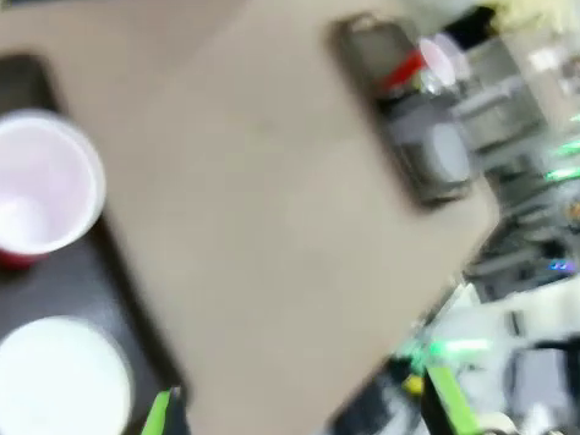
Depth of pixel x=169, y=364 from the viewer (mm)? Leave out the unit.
385
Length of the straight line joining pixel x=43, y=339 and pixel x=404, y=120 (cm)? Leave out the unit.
62.3
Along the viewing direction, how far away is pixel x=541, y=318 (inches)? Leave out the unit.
28.5
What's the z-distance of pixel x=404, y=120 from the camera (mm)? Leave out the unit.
716
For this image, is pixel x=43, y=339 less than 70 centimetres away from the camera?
yes
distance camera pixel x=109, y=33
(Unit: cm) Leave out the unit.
45.7
